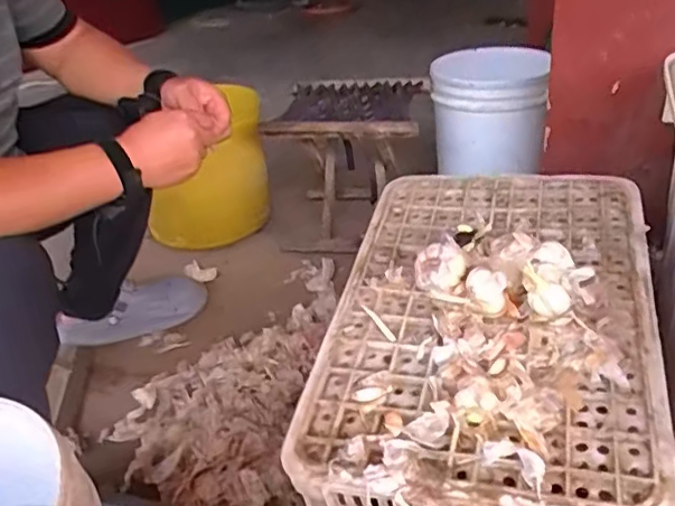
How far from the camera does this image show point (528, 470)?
530 mm

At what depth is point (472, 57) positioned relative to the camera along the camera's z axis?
1.404 metres

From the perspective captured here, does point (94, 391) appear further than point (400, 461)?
Yes

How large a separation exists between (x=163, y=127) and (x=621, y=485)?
60.2 centimetres

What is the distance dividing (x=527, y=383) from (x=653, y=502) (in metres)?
0.151

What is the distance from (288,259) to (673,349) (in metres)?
0.766

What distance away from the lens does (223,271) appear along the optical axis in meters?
1.328

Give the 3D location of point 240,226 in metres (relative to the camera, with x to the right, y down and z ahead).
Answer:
(-0.230, -0.062, 1.500)

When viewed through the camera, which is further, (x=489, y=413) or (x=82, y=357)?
(x=82, y=357)

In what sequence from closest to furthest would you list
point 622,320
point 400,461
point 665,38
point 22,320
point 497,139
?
1. point 400,461
2. point 622,320
3. point 22,320
4. point 665,38
5. point 497,139

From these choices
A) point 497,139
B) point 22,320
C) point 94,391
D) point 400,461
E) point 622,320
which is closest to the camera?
point 400,461

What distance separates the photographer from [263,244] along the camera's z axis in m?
1.350

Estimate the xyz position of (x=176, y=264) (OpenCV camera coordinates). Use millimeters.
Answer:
(-332, 24, 1312)

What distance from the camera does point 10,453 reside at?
65.7 centimetres

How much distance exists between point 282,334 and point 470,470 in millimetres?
486

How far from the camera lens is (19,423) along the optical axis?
25.07 inches

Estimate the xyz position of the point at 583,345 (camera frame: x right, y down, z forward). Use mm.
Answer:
(250, 94, 630)

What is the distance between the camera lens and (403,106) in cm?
128.3

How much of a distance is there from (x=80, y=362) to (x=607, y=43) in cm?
102.5

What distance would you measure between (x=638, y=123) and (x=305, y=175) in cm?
65.6

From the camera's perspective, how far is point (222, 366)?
1044 mm

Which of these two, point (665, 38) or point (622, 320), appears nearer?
point (622, 320)

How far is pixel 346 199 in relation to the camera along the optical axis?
4.649 feet
